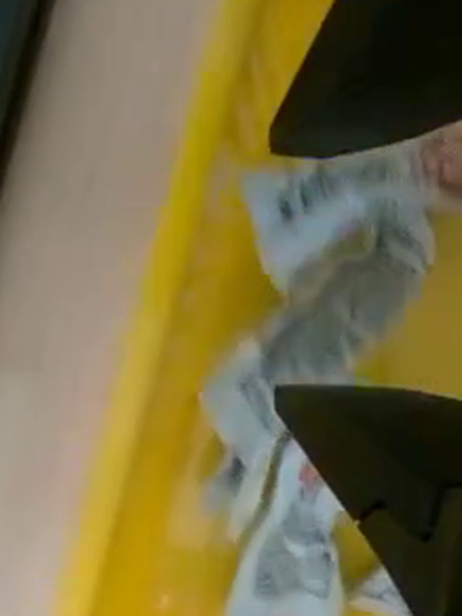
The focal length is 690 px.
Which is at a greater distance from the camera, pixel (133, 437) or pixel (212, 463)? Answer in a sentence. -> Of pixel (133, 437) and pixel (212, 463), the camera is farther from pixel (212, 463).
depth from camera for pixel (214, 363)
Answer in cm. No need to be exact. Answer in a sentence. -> The range from the camera to pixel (214, 363) is 14 cm.
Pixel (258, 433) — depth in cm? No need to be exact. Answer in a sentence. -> From where the picture was taken, pixel (258, 433) is about 14 cm away.
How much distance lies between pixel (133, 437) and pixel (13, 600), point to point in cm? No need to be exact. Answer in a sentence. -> A string stretched from pixel (133, 437) to pixel (13, 600) would measure 9 cm.
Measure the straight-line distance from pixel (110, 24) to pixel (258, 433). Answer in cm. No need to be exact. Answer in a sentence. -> The straight-line distance between pixel (110, 24) and pixel (258, 433) is 9 cm.
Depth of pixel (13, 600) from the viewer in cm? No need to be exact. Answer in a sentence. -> From the lens, pixel (13, 600) is about 15 cm away.
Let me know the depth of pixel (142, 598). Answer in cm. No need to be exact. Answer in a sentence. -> The camera is separated from pixel (142, 598) by 14 cm.
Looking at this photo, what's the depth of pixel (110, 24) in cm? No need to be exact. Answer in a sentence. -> The camera sees pixel (110, 24) at a depth of 13 cm.
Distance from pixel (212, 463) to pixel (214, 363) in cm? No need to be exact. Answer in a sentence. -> From pixel (214, 363) to pixel (212, 463) it is 2 cm.
